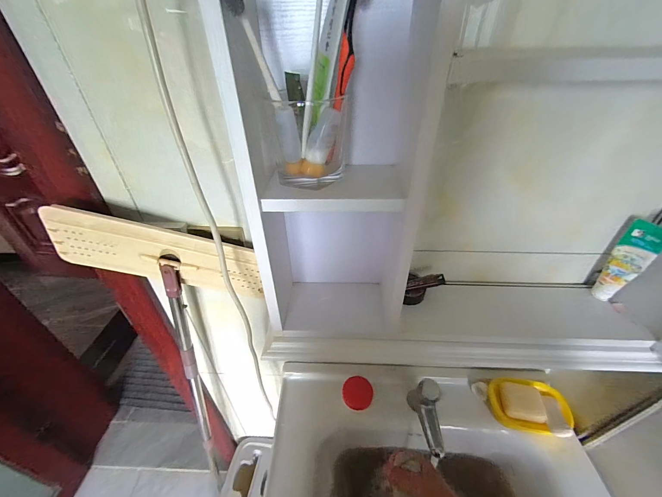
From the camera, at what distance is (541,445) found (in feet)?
1.80

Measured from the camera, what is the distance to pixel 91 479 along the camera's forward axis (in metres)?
1.18

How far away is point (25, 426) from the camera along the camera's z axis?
1030 millimetres

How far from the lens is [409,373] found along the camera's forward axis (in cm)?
63.0

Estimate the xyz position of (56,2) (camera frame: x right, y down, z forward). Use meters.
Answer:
(-0.281, -0.251, 0.288)

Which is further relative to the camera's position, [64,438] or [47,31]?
[64,438]

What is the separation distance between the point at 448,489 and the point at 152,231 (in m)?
0.56

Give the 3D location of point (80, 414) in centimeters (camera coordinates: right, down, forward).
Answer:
(-112.3, 73.9, 126.2)

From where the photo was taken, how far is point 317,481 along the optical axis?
0.54 metres

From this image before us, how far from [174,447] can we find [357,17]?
1.67 metres

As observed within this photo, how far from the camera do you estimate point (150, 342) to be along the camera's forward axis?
0.62m

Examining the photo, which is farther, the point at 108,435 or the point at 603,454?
the point at 108,435

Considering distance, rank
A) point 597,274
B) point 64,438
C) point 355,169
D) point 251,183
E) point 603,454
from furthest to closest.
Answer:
point 64,438 → point 603,454 → point 597,274 → point 355,169 → point 251,183

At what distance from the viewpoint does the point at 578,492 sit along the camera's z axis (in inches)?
19.30

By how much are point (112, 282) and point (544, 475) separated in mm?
868

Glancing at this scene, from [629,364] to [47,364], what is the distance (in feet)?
6.05

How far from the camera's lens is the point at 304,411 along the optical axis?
609mm

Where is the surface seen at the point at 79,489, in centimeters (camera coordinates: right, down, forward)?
(-103.3, 98.6, 115.7)

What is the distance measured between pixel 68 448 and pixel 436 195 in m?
1.70

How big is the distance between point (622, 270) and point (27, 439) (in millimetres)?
1782

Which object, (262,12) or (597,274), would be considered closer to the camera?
(262,12)

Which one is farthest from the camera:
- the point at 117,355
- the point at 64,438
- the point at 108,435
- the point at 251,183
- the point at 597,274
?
the point at 117,355

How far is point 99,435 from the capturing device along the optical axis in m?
1.31
